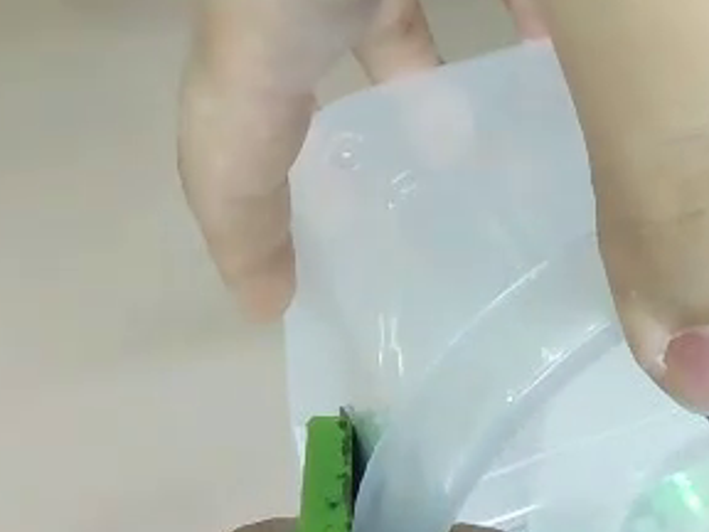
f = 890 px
Query: Would the spot at pixel (x=62, y=513) be farther from the viewpoint than the spot at pixel (x=141, y=23)?
Options: No | Yes
Result: Yes
Query: Find the depth of the spot at pixel (x=23, y=459).
Options: 405 mm | 243 mm | 678 mm
Result: 405 mm
Query: how far is it the spot at pixel (x=89, y=363) to the spot at pixel (x=116, y=350)
Result: 14 mm
Query: Camera-to-spot at pixel (x=156, y=173) range?
Options: 697 mm | 360 mm
Result: 360 mm
Query: What is the distance between the camera and the spot at pixel (x=116, y=350)?
Options: 272 mm | 185 mm | 399 mm | 126 mm
Result: 399 mm
Query: What's the distance from my viewpoint to the spot at pixel (x=18, y=525)?
Options: 166 mm | 428 mm | 266 mm | 687 mm
Result: 428 mm
Query: Tell me the distance from the camera to the spot at pixel (x=89, y=363).
Options: 395 mm | 611 mm
Result: 395 mm
